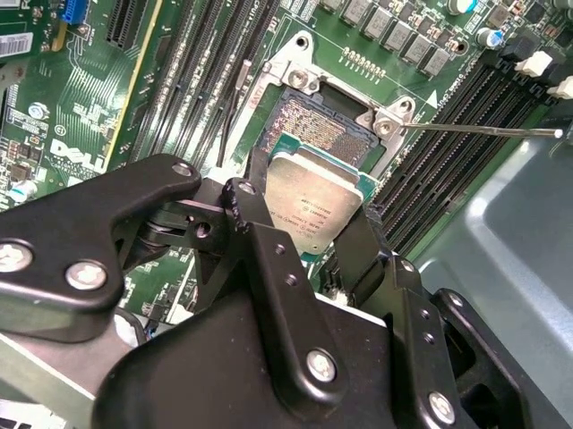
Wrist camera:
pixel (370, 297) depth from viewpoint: 0.117 m
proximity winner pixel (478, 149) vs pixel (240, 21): Pixel (240, 21)
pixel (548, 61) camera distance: 0.138 m
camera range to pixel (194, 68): 0.153 m
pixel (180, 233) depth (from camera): 0.107 m
